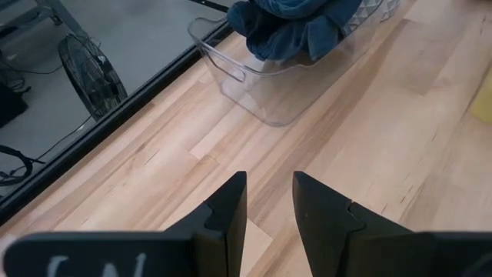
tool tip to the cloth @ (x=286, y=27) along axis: 24.2 cm.
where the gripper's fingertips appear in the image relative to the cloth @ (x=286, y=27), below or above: Below.
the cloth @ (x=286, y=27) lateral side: Right.
